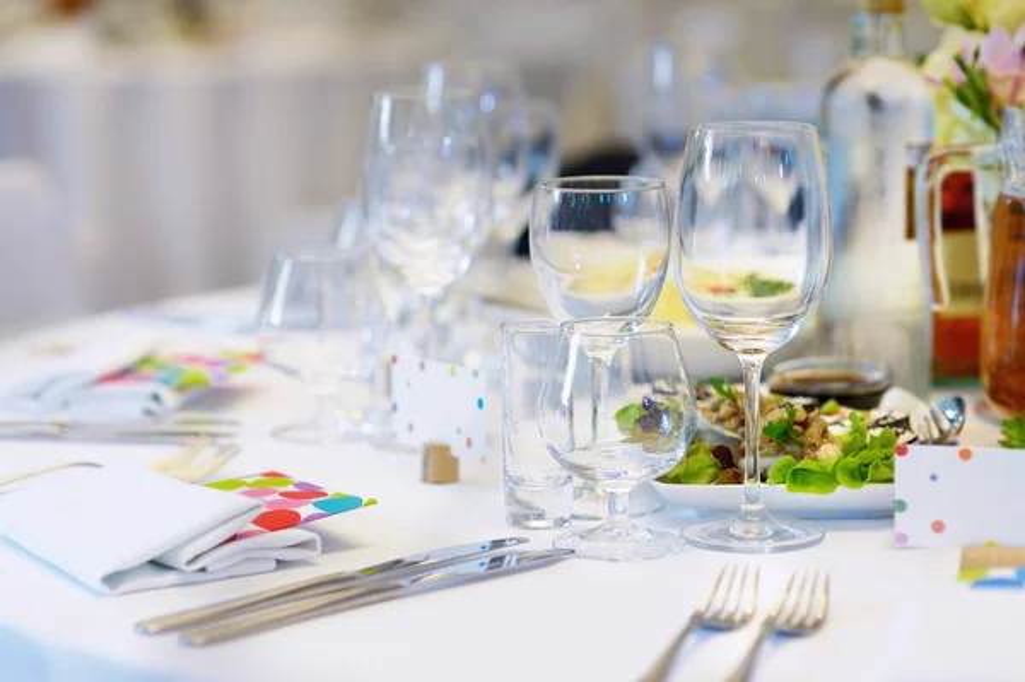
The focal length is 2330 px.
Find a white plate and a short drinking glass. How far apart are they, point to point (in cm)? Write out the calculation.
White plate: pixel (786, 499), depth ≈ 119.9 cm
Short drinking glass: pixel (617, 423), depth ≈ 112.6 cm
Difference in the image plane ≈ 10.0 cm
Depth difference = 119.9 − 112.6 = 7.3 cm
Distance = √(difference in the image plane² + depth difference²) = √(10.0² + 7.3²) = 12.4 cm
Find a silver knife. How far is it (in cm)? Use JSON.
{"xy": [327, 585], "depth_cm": 108.8}
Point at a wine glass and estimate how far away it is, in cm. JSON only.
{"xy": [754, 279], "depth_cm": 115.2}
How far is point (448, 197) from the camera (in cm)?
146.4
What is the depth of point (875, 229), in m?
1.460
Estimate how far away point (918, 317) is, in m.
1.460
